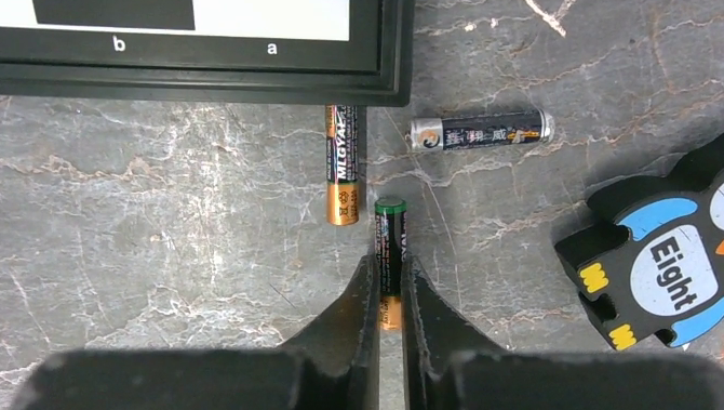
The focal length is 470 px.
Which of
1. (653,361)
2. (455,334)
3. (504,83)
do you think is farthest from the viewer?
(504,83)

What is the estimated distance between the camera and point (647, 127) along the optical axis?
139mm

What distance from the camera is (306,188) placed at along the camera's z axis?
14.6 cm

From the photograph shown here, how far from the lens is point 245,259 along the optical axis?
15.4 centimetres

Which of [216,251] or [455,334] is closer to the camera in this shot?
[455,334]

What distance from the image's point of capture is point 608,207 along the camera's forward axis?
13.6 centimetres

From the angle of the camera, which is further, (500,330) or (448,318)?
(500,330)

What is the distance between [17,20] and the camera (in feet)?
0.371

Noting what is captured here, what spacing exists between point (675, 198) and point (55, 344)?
202 millimetres

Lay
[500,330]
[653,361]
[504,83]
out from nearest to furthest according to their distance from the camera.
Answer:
[653,361] → [504,83] → [500,330]

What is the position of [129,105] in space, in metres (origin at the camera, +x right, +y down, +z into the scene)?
(-0.066, -0.028, 0.139)

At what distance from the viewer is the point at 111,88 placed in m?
0.118

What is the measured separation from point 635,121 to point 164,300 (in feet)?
0.529

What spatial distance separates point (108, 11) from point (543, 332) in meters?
0.160

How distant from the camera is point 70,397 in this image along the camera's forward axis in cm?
3.3

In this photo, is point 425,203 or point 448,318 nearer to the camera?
point 448,318

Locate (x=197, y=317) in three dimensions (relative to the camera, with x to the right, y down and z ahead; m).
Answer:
(-0.055, 0.038, 0.160)

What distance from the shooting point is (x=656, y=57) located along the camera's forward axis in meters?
0.132

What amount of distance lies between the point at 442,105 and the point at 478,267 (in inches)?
2.17

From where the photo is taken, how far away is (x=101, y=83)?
117mm

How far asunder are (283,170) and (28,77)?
65 mm

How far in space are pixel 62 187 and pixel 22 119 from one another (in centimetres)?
2.1

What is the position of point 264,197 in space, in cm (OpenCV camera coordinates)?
(-3.0, -0.2, 14.7)
